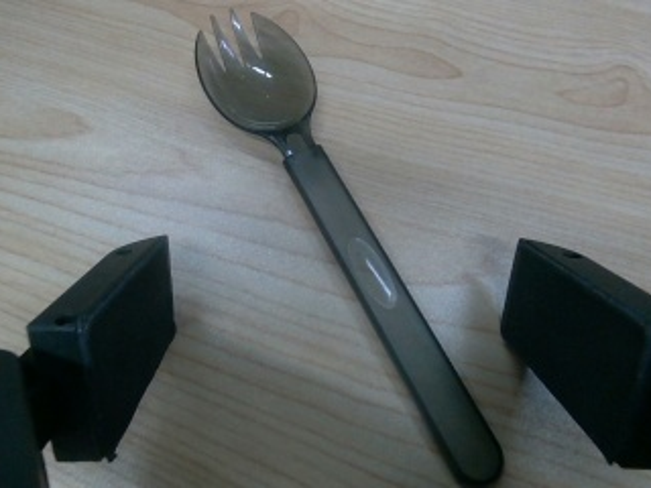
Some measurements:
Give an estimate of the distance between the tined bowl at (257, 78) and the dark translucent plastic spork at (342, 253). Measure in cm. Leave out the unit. 5.7
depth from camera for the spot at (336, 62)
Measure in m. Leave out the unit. 0.138
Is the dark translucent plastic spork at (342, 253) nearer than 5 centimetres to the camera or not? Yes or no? no
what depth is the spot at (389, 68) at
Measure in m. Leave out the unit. 0.137
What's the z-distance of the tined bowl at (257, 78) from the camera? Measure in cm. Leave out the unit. 12.5
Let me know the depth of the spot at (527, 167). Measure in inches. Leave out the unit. 4.9
